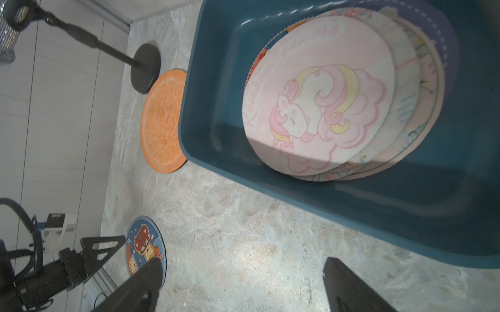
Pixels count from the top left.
[request] fingertips to the pink unicorn coaster at (316, 94), forward component along the tool axis only, in cm? A rough figure will do.
[reply] 17 cm.
[request] How far should the fingers shift up or down, in the wrist frame, to be in line with the pink unicorn coaster at (316, 94), in cm? A rough figure will do.
[reply] Up 6 cm.
[request] What's the horizontal offset of the pink unicorn coaster at (316, 94) from the tool tip in this view, in cm? A rough figure will do.
[reply] Right 9 cm.
